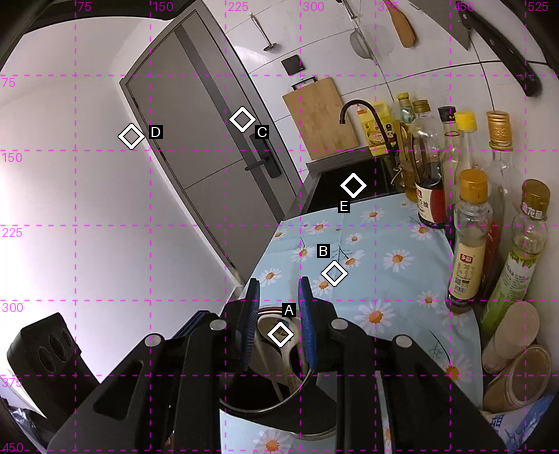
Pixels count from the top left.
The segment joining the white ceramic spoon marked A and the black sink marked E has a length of 70.5 centimetres.
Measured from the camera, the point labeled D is 121.7 centimetres away.
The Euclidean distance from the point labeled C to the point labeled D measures 92.1 centimetres.
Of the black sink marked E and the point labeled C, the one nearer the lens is the black sink marked E.
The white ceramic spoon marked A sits 19.2 centimetres from the camera.
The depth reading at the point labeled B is 41.7 centimetres.
